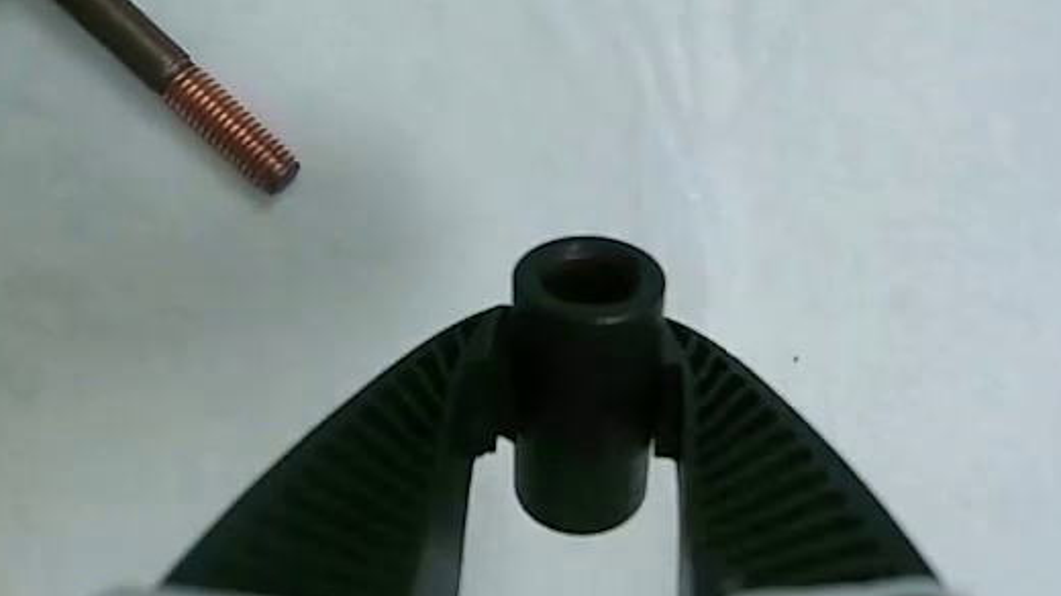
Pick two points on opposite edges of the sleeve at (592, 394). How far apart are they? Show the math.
Real size ≈ 4.1 cm
Opposite edges: (592, 237), (592, 533)
Size in pixels = 533 − 237 = 296 px
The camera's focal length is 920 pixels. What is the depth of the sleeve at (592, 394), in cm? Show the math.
Distance from the camera = focal length × real size / size in pixels = 920 × 4.1 / 296 = 12.7 cm
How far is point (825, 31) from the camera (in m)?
0.20
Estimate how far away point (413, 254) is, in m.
0.19
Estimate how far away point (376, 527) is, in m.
0.09
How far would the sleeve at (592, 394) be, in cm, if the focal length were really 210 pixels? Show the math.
Distance from the camera = focal length × real size / size in pixels = 210 × 4.1 / 296 = 2.9 cm
